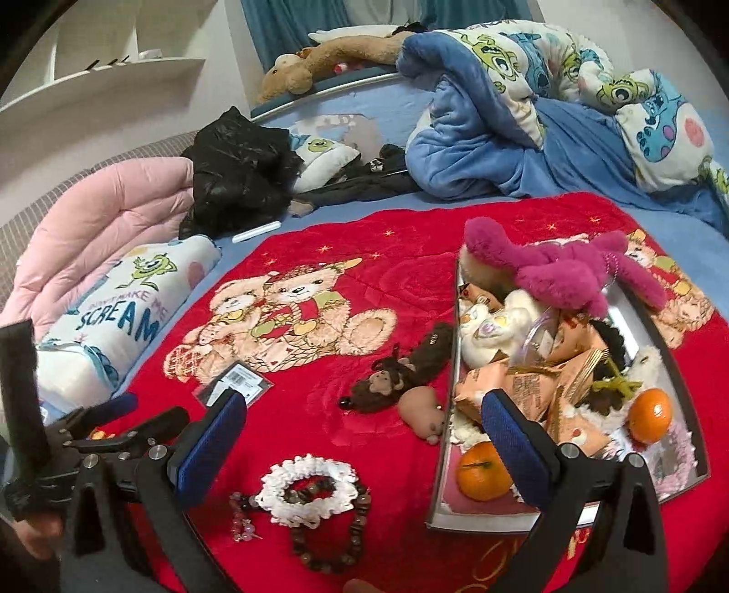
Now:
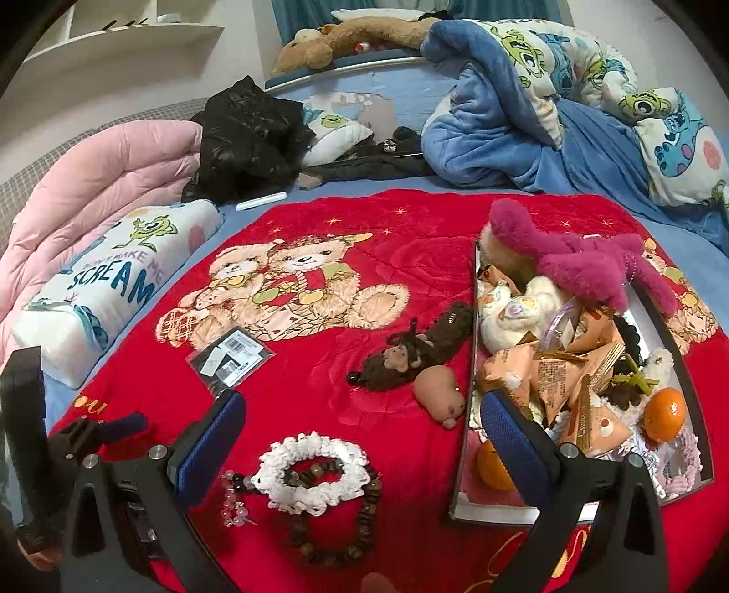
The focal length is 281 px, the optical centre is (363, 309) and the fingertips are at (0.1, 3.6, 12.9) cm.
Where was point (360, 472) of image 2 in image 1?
[349, 488]
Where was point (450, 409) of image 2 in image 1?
[431, 427]
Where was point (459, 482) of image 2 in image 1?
[440, 494]
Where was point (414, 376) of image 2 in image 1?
[398, 398]
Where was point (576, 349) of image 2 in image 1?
[554, 359]
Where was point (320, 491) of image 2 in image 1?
[314, 506]
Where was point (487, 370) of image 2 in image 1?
[457, 391]
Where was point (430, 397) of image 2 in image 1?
[413, 416]
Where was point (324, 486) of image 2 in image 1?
[318, 502]
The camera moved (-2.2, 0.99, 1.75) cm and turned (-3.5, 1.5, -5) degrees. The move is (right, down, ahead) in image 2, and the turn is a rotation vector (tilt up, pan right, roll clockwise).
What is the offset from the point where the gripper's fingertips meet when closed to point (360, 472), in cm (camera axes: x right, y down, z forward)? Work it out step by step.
Match in image 1: (349, 488)
Lens distortion: too large to triangulate
Depth ≈ 15.2 cm
Right of the camera ≈ -0.2 cm
Down from the camera ≈ 10.0 cm
Offset = (right, down, depth) - fingertips = (-0.2, 10.0, 15.2) - (0.1, 3.6, 12.9) = (-0.3, 6.4, 2.3) cm
Between the fingers? no
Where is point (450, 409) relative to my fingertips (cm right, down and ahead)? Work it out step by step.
Match in image 1: (431, 427)
Lens distortion: small
Without the rotation = (431, 427) rotated by (3.5, -1.5, 5) degrees = (412, 412)
Parallax in x = 412 - 450 = -38 px
Pixels from centre = 412 - 363 = 49 px
Depth = (focal length × move right - pixels from centre × move ahead) / parallax = (281 × (-2.2) - 49 × 1.75) / (-38) = (-618.2 - 85.75) / (-38) = -703.95 / (-38) = 18.5 cm
Right of the camera ≈ 6.2 cm
Down from the camera ≈ 7.1 cm
Offset = (right, down, depth) - fingertips = (6.2, 7.1, 18.5) - (0.1, 3.6, 12.9) = (6.1, 3.5, 5.6) cm
Between the fingers? no
